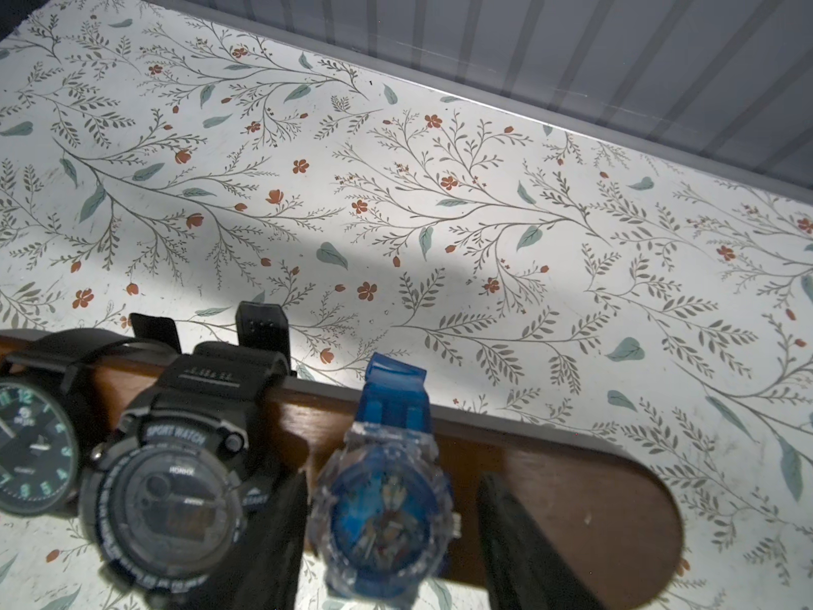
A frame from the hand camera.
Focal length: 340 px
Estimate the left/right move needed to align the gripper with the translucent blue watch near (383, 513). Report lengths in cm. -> Left: 0.4 centimetres.
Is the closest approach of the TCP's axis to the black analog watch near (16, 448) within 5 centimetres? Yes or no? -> No.
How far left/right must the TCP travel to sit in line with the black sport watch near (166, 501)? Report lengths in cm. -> Left: 6.2 centimetres.
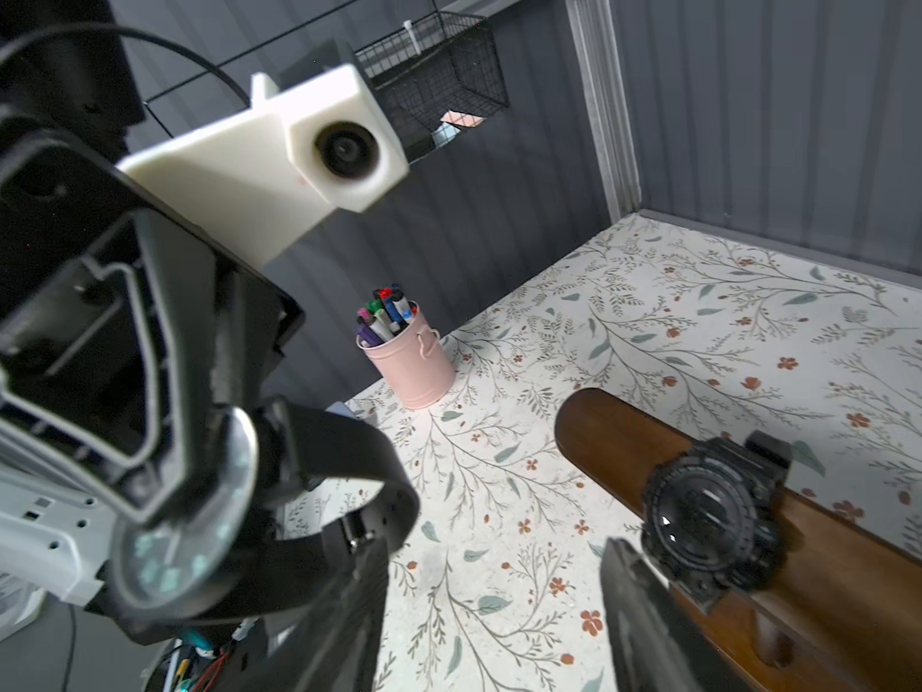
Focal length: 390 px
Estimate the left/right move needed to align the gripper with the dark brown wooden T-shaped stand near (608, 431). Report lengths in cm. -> Right: 6.3 centimetres.
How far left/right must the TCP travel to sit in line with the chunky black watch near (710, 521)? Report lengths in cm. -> Right: 8.9 centimetres.
